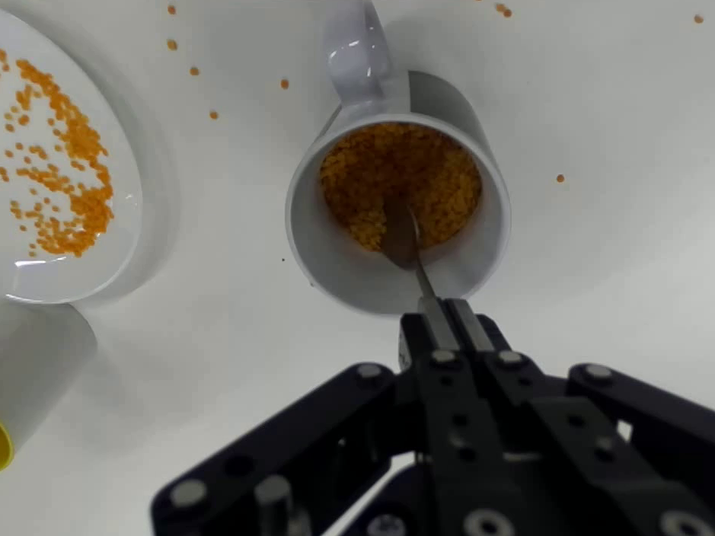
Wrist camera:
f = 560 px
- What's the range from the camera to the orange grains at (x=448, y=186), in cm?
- 27.3 cm or so.
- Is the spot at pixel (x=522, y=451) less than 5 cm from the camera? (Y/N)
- N.
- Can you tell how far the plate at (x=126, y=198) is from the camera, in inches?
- The depth is 12.9 in.
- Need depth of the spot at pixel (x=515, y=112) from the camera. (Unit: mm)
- Its depth is about 284 mm.
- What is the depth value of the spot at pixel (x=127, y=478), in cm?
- Depth: 47.6 cm.
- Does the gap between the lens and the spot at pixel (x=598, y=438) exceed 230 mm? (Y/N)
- N.
